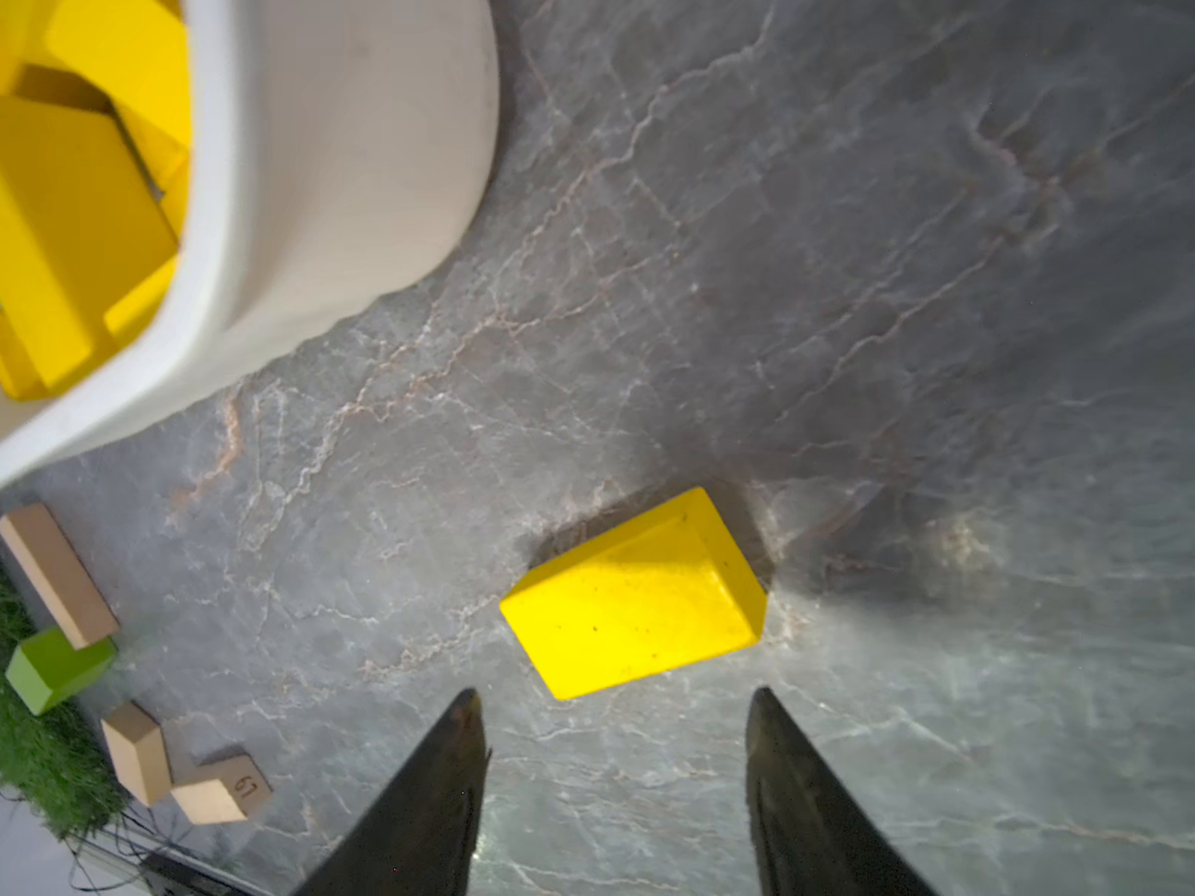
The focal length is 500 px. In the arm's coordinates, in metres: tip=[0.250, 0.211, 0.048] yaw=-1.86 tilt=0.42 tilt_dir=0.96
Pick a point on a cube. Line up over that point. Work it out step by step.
Cube: pixel (51, 670)
Spot straight below the gripper: (650, 643)
Offset right in the picture ~ -0.329 m
Offset up in the picture ~ -0.120 m
Picture right, in the arm's axes = (cos(yaw), sin(yaw)) = (cos(-1.86), sin(-1.86)) = (-0.285, -0.958)
Picture up, in the arm's axes = (-sin(yaw), cos(yaw)) = (0.958, -0.285)
Move = offset right * picture right + offset up * picture up = -0.329 * (-0.285, -0.958) + (-0.120) * (0.958, -0.285) = (-0.021, 0.349) m
Target = tip + move = (0.250, 0.211) + (-0.021, 0.349) = (0.229, 0.560) m
Distance to move = sqrt((-0.021)**2 + 0.349**2) = 0.350 m
Lined up before the move (within 0.02 m)? 0.350 >= 0.02, so no
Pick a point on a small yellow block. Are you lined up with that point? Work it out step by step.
Small yellow block: pixel (648, 602)
Spot straight below the gripper: (650, 643)
Offset right in the picture ~ -0.001 m
Offset up in the picture ~ 0.010 m
Picture right, in the arm's axes = (cos(yaw), sin(yaw)) = (cos(-1.86), sin(-1.86)) = (-0.285, -0.958)
Picture up, in the arm's axes = (-sin(yaw), cos(yaw)) = (0.958, -0.285)
Move = offset right * picture right + offset up * picture up = -0.001 * (-0.285, -0.958) + 0.010 * (0.958, -0.285) = (0.010, -0.002) m
Target = tip + move = (0.250, 0.211) + (0.010, -0.002) = (0.260, 0.209) m
Distance to move = sqrt(0.010**2 + (-0.002)**2) = 0.010 m
Lined up (within 0.02 m)? 0.010 < 0.02, so yes
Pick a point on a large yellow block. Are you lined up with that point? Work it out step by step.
Large yellow block: pixel (31, 169)
Spot straight below the gripper: (650, 643)
Offset right in the picture ~ -0.149 m
Offset up in the picture ~ 0.095 m
Picture right, in the arm's axes = (cos(yaw), sin(yaw)) = (cos(-1.86), sin(-1.86)) = (-0.285, -0.958)
Picture up, in the arm's axes = (-sin(yaw), cos(yaw)) = (0.958, -0.285)
Move = offset right * picture right + offset up * picture up = -0.149 * (-0.285, -0.958) + 0.095 * (0.958, -0.285) = (0.133, 0.116) m
Target = tip + move = (0.250, 0.211) + (0.133, 0.116) = (0.383, 0.327) m
Distance to move = sqrt(0.133**2 + 0.116**2) = 0.176 m
Lined up (within 0.02 m)? 0.176 >= 0.02, so no
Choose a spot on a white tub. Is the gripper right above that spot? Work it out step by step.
White tub: pixel (345, 95)
Spot straight below the gripper: (650, 643)
Offset right in the picture ~ -0.034 m
Offset up in the picture ~ 0.097 m
Picture right, in the arm's axes = (cos(yaw), sin(yaw)) = (cos(-1.86), sin(-1.86)) = (-0.285, -0.958)
Picture up, in the arm's axes = (-sin(yaw), cos(yaw)) = (0.958, -0.285)
Move = offset right * picture right + offset up * picture up = -0.034 * (-0.285, -0.958) + 0.097 * (0.958, -0.285) = (0.103, 0.005) m
Target = tip + move = (0.250, 0.211) + (0.103, 0.005) = (0.353, 0.216) m
Distance to move = sqrt(0.103**2 + 0.005**2) = 0.103 m
Lined up (within 0.02 m)? 0.103 >= 0.02, so no
